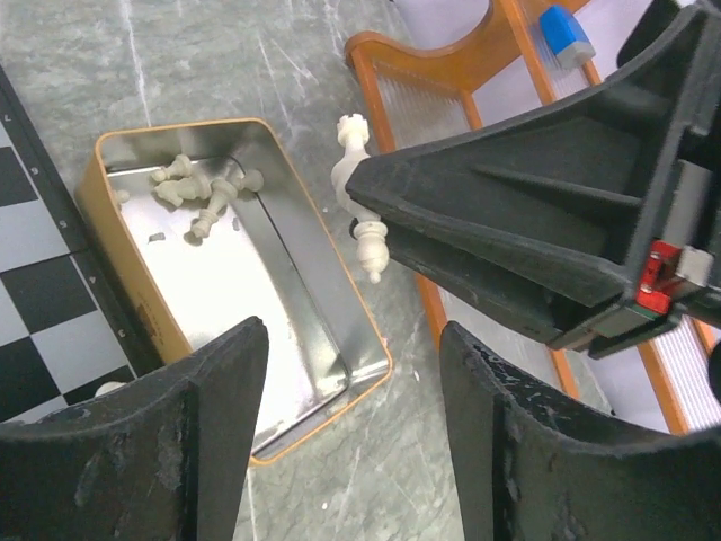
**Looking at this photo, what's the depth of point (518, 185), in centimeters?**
13.8

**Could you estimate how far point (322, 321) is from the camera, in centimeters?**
35.1

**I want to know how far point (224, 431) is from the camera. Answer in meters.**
0.106

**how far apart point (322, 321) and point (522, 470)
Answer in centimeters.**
28.7

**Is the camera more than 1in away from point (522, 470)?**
yes

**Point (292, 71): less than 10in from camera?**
no

